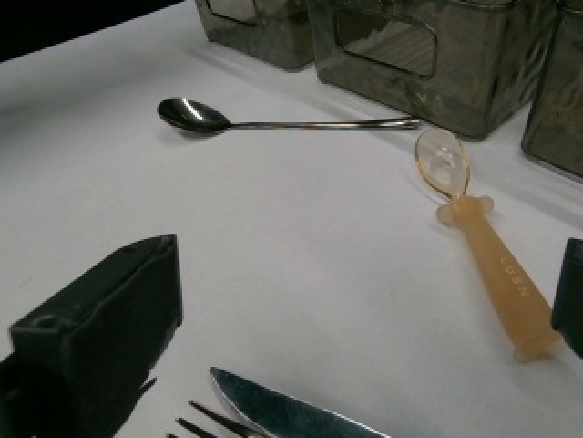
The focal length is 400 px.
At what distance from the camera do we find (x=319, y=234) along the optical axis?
20.0 cm

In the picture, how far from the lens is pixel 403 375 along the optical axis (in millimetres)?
143

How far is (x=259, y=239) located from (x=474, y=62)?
0.145 metres

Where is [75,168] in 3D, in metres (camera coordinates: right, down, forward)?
(-0.151, -0.035, 0.292)

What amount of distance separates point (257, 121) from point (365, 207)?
0.404 ft

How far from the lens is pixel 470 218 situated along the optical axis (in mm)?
176

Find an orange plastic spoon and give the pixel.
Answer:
(487, 254)

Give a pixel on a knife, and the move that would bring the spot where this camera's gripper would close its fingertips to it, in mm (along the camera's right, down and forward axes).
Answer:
(286,415), offset (-20, 61, 26)

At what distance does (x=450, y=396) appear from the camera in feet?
0.440

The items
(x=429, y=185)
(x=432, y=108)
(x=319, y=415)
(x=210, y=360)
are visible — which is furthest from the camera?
(x=432, y=108)

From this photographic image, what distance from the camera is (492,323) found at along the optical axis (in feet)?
0.490

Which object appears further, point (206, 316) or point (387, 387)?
point (206, 316)

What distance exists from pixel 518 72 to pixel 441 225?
0.105m

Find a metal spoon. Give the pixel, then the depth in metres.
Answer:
(194, 115), 0.288 metres

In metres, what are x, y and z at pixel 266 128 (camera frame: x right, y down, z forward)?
(-0.016, -0.063, 0.281)

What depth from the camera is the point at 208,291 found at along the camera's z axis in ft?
0.620

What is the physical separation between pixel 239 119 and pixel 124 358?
24.8 cm

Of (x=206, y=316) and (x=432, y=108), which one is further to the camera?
(x=432, y=108)

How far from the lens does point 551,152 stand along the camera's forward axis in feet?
0.638

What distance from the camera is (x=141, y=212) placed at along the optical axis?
0.792ft
